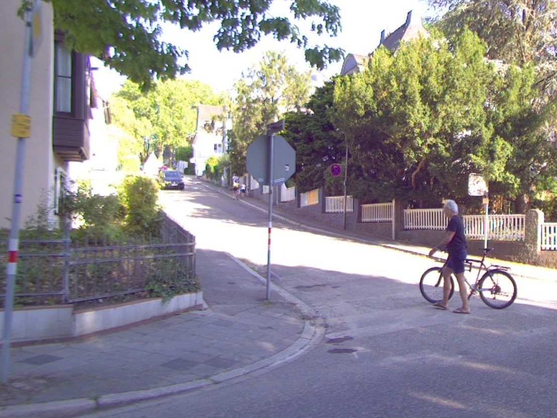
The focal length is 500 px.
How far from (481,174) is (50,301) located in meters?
13.5

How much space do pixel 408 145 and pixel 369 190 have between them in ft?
13.9

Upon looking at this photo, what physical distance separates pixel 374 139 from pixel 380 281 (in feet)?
40.6

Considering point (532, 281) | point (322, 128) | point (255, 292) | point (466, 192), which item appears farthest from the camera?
point (322, 128)

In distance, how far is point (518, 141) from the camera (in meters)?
16.4

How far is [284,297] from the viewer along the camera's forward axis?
901cm

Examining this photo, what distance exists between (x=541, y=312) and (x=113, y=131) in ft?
179

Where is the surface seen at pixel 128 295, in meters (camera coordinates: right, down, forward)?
(-1.98, 1.12, 7.12)

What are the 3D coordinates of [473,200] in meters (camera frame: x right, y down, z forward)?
(7.19, -0.30, 17.51)

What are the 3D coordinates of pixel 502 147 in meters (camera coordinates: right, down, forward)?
(7.07, -1.89, 14.92)

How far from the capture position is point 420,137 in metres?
18.8

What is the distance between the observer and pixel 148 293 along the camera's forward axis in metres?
7.32

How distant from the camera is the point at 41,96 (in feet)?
44.2

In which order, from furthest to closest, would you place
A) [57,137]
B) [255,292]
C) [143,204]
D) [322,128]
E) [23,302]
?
[322,128] > [143,204] > [57,137] > [255,292] > [23,302]

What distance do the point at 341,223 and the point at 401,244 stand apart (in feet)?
21.7

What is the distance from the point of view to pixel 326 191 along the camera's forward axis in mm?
26709

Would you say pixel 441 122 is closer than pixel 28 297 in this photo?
No

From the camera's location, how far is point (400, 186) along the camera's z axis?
65.9 feet

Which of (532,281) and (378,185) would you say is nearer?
(532,281)

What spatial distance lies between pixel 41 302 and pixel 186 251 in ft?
10.0

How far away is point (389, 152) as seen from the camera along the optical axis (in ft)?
69.5

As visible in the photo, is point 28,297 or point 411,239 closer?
point 28,297

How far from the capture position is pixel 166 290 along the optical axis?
7627 millimetres
